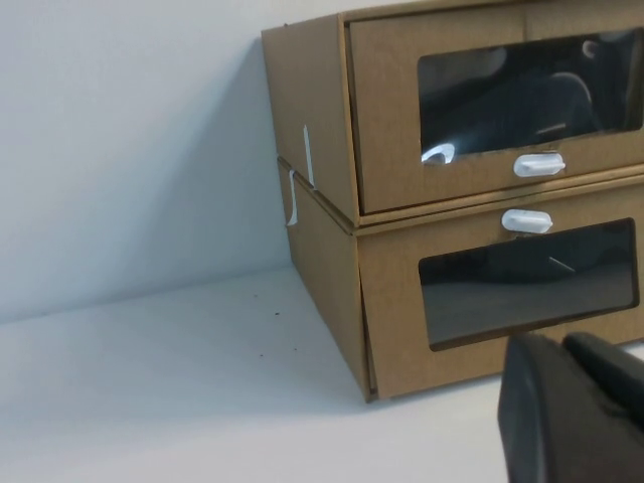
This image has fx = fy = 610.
The camera depth at the surface at (x=42, y=40) is six hundred forty-six millimetres.
From the camera's viewpoint, the farther of the surface at (x=541, y=111) and the surface at (x=326, y=366) is the surface at (x=326, y=366).
The distance of the surface at (x=232, y=393) from the surface at (x=57, y=428) is about one hundred forty-three millimetres.
The surface at (x=581, y=105) appears at a camera distance of four hundred thirty-nine millimetres.
The image puts the surface at (x=57, y=428) at a depth of five hundred one millimetres.
